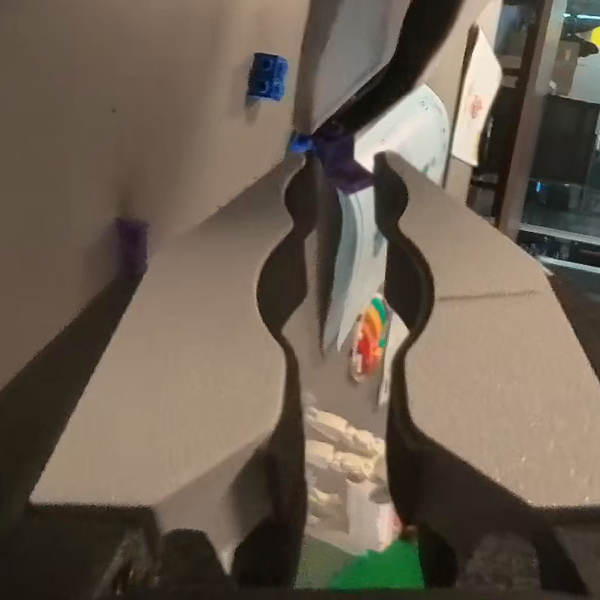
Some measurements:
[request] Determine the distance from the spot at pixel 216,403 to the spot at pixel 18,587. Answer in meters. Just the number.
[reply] 0.026
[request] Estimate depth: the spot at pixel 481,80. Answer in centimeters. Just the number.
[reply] 63.6
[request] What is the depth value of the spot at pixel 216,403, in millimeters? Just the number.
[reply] 79
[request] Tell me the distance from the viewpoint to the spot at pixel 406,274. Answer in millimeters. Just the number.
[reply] 102
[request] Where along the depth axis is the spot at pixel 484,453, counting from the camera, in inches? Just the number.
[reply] 2.8
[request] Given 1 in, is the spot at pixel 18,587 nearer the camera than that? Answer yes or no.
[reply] no
